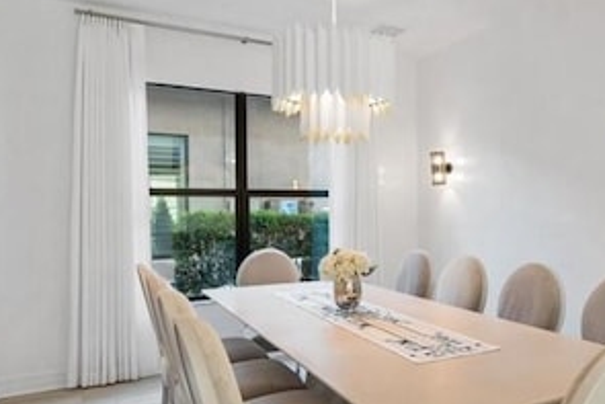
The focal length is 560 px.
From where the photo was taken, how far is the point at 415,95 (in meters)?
5.39

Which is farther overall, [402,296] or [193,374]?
[402,296]

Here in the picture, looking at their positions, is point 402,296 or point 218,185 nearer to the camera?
point 402,296

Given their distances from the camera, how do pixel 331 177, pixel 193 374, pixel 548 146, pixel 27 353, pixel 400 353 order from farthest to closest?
pixel 331 177 > pixel 27 353 > pixel 548 146 > pixel 400 353 > pixel 193 374

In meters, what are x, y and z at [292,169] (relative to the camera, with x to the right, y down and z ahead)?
(-0.03, -0.30, 5.29)

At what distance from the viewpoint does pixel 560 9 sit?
3519mm

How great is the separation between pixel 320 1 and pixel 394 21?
68 centimetres

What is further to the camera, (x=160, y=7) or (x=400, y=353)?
(x=160, y=7)

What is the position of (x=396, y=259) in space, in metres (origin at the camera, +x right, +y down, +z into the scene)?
(0.94, 0.55, 5.29)

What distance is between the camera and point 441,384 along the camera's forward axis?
1.57 meters

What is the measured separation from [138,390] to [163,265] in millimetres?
1055

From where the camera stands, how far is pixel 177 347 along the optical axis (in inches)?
68.4

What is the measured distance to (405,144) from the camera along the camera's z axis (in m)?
5.36

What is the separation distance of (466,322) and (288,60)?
1528mm

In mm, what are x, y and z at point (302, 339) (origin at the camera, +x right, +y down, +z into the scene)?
(22, 540, 2237)

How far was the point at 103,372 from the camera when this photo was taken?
4400mm

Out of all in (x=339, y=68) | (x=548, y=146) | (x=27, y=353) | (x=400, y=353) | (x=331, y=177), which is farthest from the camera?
(x=331, y=177)

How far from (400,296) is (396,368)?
1.41 metres

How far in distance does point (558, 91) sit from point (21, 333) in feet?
13.2

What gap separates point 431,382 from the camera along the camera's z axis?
160 centimetres

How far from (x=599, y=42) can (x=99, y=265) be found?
3.75 metres

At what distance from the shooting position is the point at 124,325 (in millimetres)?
4451

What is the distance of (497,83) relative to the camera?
421 cm
